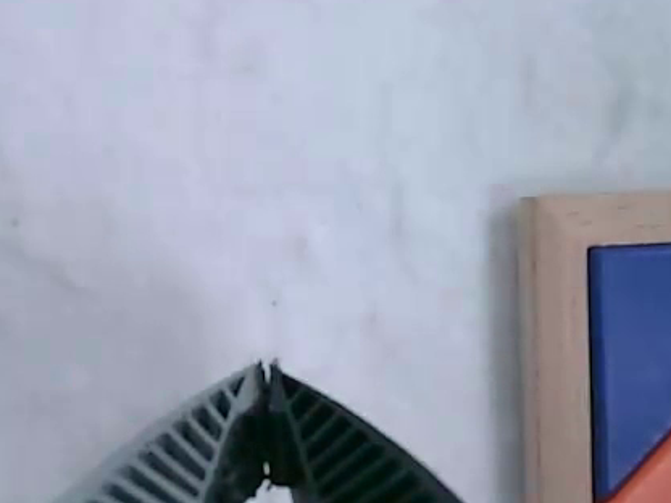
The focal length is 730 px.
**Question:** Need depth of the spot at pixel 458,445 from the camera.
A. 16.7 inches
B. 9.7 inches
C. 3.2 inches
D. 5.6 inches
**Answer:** D

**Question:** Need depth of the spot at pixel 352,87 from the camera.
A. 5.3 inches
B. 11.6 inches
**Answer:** A

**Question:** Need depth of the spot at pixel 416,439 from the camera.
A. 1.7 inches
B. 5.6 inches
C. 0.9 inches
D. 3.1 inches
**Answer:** B

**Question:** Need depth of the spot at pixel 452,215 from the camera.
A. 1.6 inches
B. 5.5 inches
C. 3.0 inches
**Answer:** B

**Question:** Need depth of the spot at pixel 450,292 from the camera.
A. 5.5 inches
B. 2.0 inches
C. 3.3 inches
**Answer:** A

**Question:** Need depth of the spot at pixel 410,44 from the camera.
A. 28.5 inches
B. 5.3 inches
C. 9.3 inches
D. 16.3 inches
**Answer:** B

